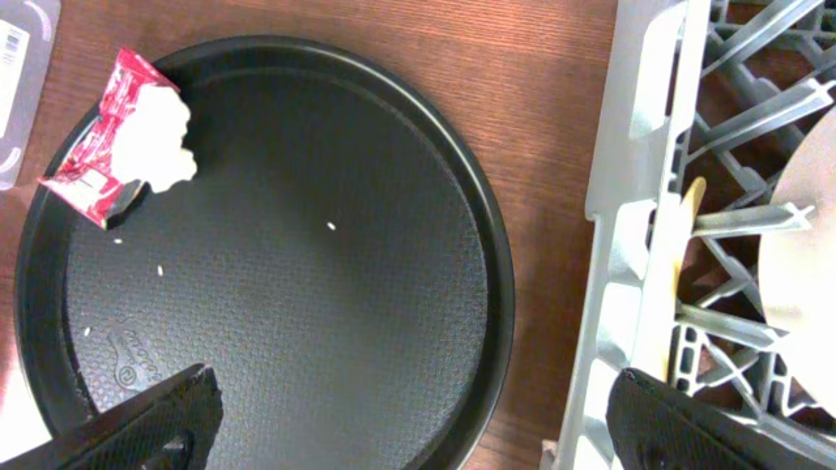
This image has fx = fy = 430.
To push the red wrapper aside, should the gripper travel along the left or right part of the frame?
left
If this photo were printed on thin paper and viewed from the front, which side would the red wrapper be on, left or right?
left
